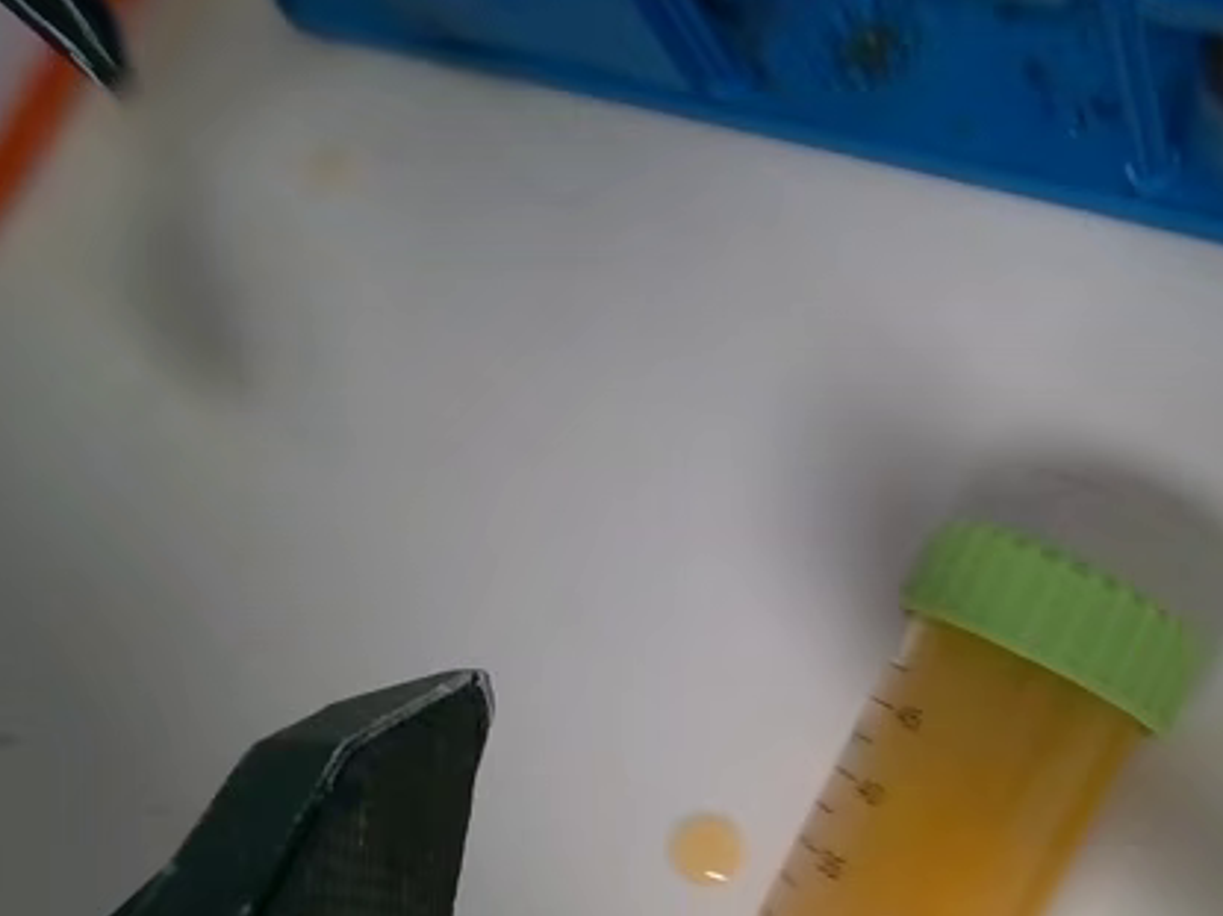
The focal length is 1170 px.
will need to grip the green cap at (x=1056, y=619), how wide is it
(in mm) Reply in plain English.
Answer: Side to side, the width of the green cap at (x=1056, y=619) is about 13mm.
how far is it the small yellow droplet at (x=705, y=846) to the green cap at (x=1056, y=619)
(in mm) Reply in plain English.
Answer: distance from the small yellow droplet at (x=705, y=846) to the green cap at (x=1056, y=619) is roughly 68mm
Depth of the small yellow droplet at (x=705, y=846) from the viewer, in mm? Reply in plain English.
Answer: Measured from the camera, the small yellow droplet at (x=705, y=846) is 172mm away.
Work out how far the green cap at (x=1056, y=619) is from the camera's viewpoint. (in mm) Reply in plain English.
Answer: From the viewpoint of this photo, the green cap at (x=1056, y=619) is 131mm away.
